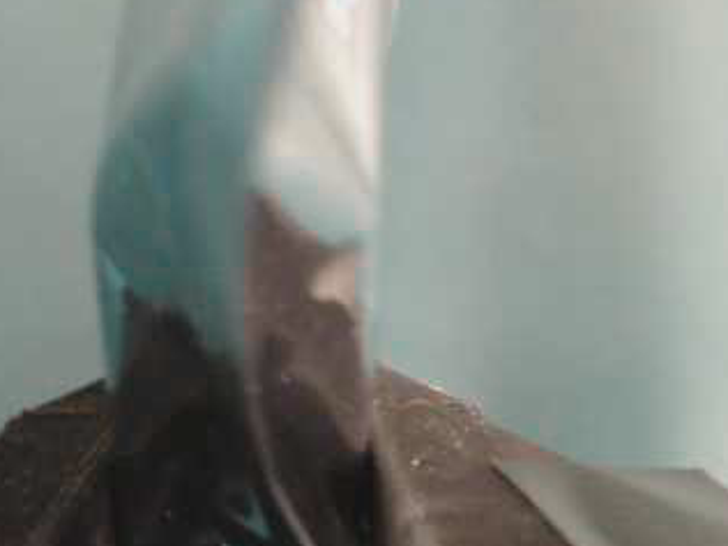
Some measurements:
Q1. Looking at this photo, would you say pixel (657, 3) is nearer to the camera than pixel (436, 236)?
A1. no

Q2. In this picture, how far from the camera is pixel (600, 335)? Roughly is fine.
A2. 7 in

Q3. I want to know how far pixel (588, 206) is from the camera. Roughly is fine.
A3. 8 in

